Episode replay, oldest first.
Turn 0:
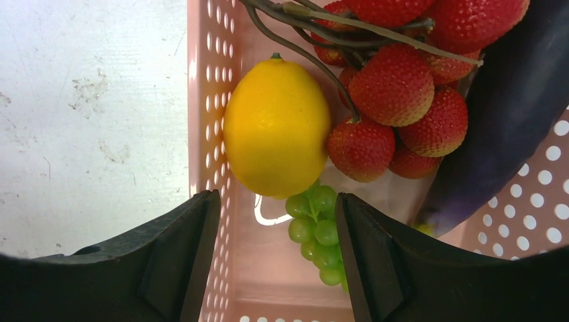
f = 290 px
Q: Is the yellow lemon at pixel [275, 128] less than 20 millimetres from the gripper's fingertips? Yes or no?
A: no
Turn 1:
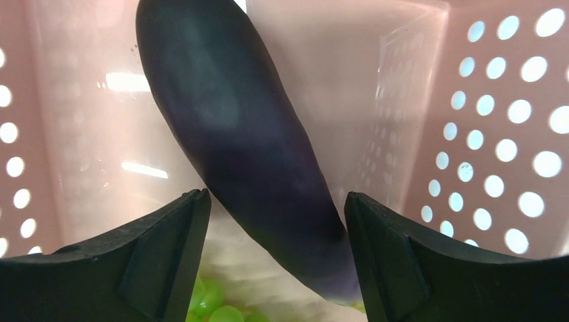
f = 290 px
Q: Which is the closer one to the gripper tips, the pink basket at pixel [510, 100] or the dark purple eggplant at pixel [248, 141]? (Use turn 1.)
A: the dark purple eggplant
